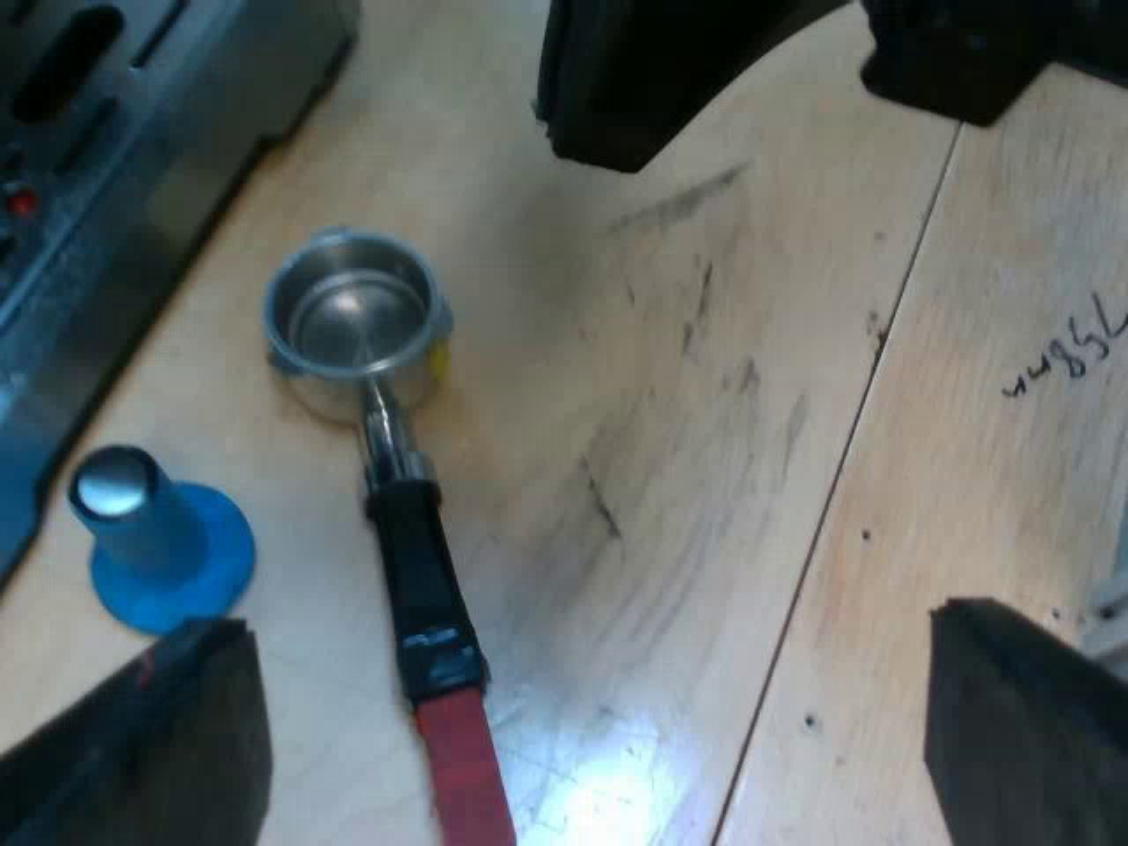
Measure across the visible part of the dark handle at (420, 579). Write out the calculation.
Physical size ≈ 7.1 cm
Edges: (396, 481), (448, 691)
Size in the image = √((448 − 396)² + (691 − 481)²) = 216 px
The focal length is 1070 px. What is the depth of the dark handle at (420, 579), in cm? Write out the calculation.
Distance = focal length × physical size / size in the image = 1070 × 7.1 / 216 = 35.2 cm
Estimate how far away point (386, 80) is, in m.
0.449
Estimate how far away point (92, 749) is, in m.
0.086
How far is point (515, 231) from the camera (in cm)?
42.3
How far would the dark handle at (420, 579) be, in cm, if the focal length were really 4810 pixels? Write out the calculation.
Distance = focal length × physical size / size in the image = 4810 × 7.1 / 216 = 158.1 cm
